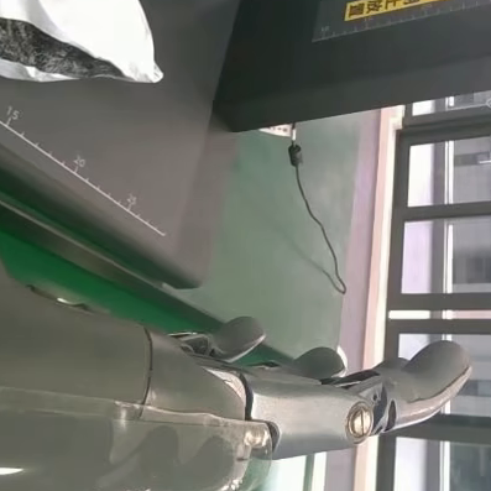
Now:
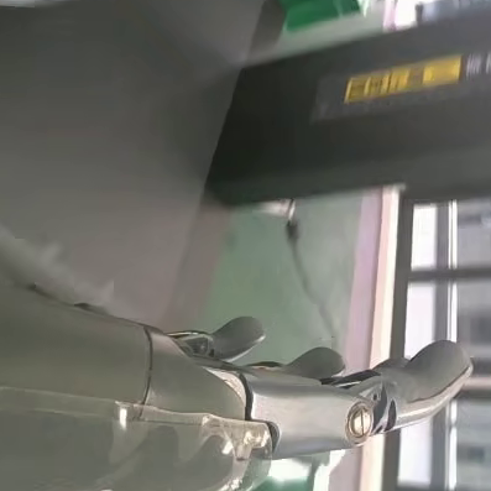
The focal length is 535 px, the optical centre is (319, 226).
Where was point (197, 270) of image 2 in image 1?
[206, 188]
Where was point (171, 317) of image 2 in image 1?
[184, 230]
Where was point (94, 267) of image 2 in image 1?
[113, 180]
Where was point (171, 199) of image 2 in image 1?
[179, 119]
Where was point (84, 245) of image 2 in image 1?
[103, 158]
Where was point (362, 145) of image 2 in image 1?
[362, 63]
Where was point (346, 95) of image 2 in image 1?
[346, 15]
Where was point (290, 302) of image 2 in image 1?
[292, 226]
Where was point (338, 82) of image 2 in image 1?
[337, 2]
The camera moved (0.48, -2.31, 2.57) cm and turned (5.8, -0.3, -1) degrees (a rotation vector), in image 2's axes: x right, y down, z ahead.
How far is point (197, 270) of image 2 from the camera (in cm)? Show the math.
Same point in image 1: (206, 188)
Lens distortion: small
With the camera's turn undone = (206, 188) rotated by (-5.8, 0.3, 1) degrees = (209, 240)
Shift in y = 240 − 270 = -30 px
Pixels from centre = 240 − 226 = 14 px
Depth = (focal length × move down − pixels from centre × move ahead) / shift = (535 × (-2.31) − 14 × 2.57) / (-30) = (-1235.85 − 35.98) / (-30) = -1271.83 / (-30) = 42.4 cm
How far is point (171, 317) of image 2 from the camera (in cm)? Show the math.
Same point in image 1: (184, 230)
Lens distortion: small
With the camera's turn undone = (184, 230) rotated by (-5.8, 0.3, 1) degrees = (186, 282)
Shift in y = 282 − 317 = -35 px
Pixels from centre = 282 − 226 = 56 px
Depth = (focal length × move down − pixels from centre × move ahead) / shift = (535 × (-2.31) − 56 × 2.57) / (-35) = (-1235.85 − 143.92) / (-35) = -1379.77 / (-35) = 39.4 cm
